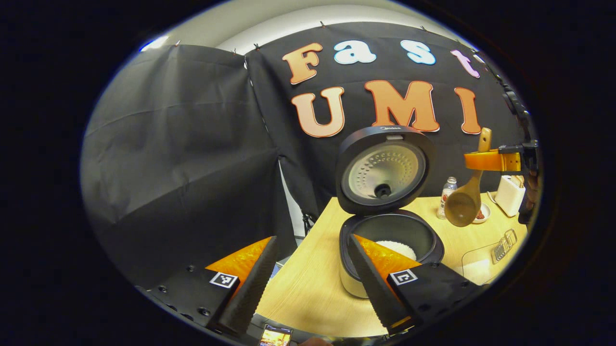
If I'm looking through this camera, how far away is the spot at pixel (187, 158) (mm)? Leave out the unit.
480

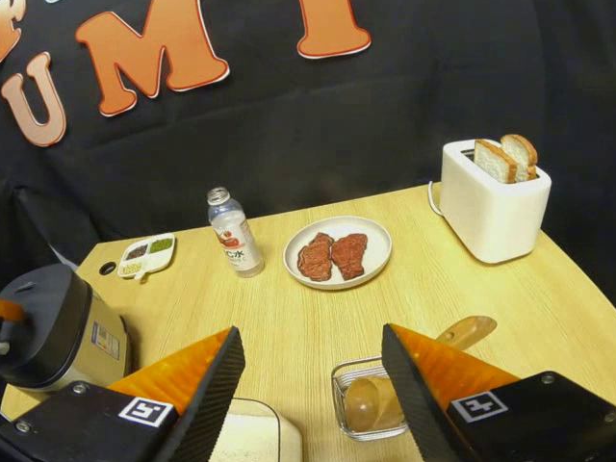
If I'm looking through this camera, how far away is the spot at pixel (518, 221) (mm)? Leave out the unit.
361

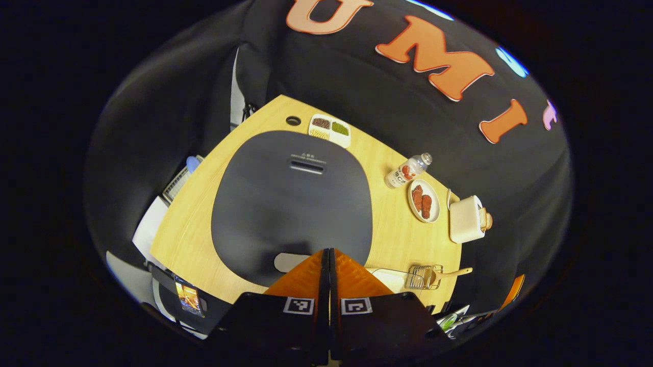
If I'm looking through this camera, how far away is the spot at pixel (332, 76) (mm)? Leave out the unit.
493

